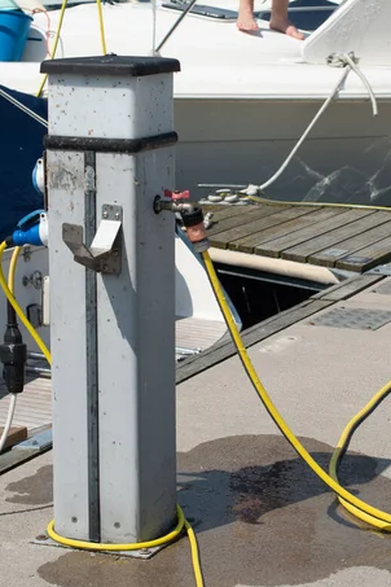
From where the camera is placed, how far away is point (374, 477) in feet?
21.5

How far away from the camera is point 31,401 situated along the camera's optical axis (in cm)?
966

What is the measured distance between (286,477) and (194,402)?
133 cm

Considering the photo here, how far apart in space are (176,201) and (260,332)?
4116mm

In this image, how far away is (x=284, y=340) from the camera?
9319 millimetres

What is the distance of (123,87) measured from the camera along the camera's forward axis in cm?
523

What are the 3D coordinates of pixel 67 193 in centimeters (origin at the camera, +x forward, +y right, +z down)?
(540, -33, -26)

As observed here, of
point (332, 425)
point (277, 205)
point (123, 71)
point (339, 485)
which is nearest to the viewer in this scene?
point (123, 71)

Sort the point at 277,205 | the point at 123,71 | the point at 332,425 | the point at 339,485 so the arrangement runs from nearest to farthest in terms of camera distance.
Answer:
the point at 123,71 → the point at 339,485 → the point at 332,425 → the point at 277,205

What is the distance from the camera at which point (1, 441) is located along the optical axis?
6035 millimetres

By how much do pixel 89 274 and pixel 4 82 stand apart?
10784 mm

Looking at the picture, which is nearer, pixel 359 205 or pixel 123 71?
pixel 123 71

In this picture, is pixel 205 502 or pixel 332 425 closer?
pixel 205 502

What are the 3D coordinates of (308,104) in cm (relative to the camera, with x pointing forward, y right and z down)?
(1573, 85, -141)

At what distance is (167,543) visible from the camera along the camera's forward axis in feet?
18.7

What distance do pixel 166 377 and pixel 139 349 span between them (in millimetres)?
247

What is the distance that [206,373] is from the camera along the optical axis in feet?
27.9

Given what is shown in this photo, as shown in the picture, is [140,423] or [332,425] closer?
[140,423]

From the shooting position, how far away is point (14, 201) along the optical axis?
10566mm

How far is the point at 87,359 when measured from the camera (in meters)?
5.45

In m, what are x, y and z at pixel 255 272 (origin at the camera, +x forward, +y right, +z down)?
(12.65, 0.36, -0.12)

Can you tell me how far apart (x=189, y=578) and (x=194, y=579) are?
1.0 inches

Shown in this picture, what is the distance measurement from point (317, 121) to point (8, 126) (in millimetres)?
5400
